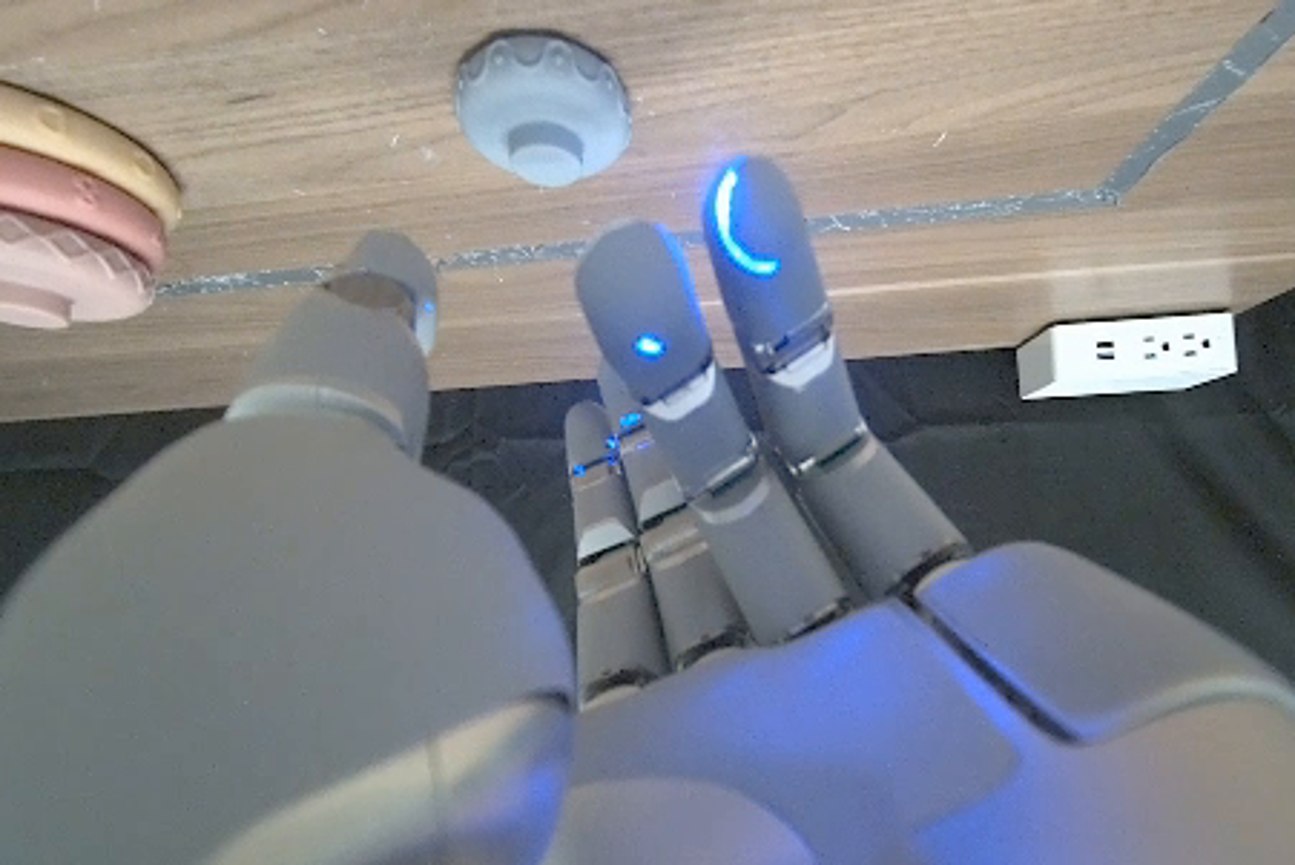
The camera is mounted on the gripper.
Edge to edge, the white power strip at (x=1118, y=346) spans 5.6 centimeters.
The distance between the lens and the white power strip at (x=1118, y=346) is 51.0 centimeters.
